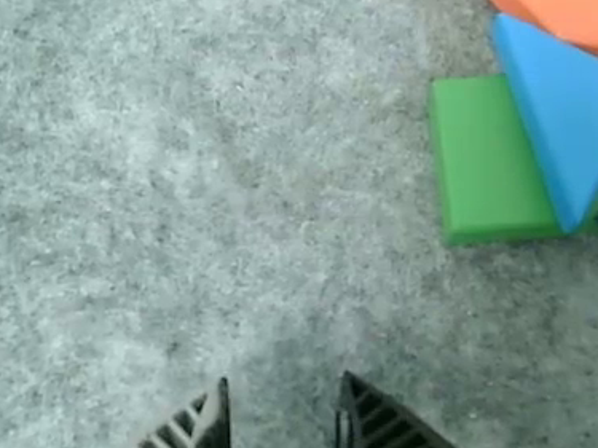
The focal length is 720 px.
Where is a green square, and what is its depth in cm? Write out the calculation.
Pixel: (487, 161)
Edges: (483, 77), (504, 240)
Size in pixels = √((504 − 483)² + (240 − 77)²) = 164 px
Physical size ≈ 3.4 cm
Distance = focal length × physical size ÷ size in pixels = 720 × 3.4 ÷ 164 = 14.9 cm
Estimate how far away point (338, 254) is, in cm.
15.0
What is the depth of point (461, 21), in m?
0.161
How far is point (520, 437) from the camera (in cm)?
14.1
